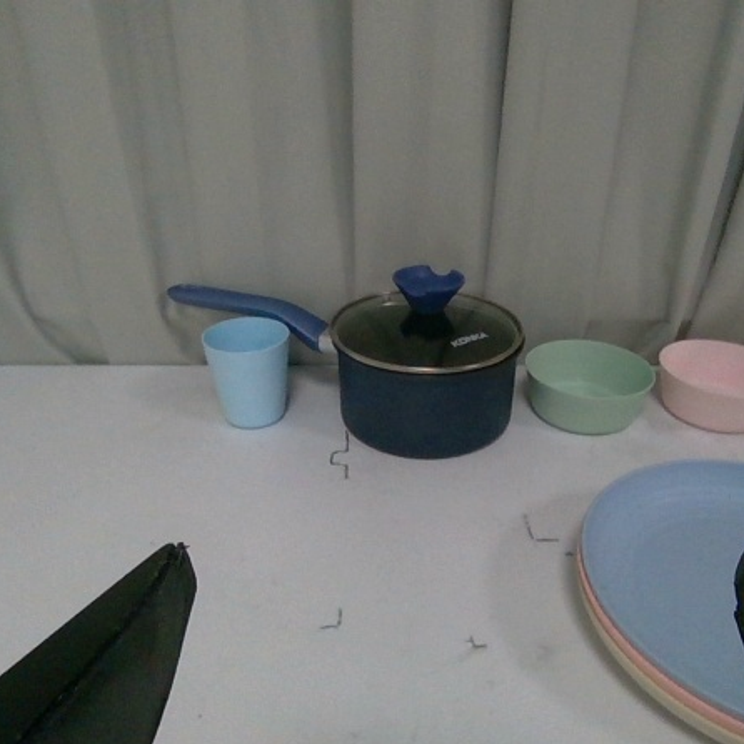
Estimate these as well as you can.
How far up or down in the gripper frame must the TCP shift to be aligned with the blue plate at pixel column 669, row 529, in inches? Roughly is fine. down 9 in
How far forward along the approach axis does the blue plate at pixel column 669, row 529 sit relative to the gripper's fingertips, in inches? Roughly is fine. 11 in
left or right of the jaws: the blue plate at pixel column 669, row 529 right
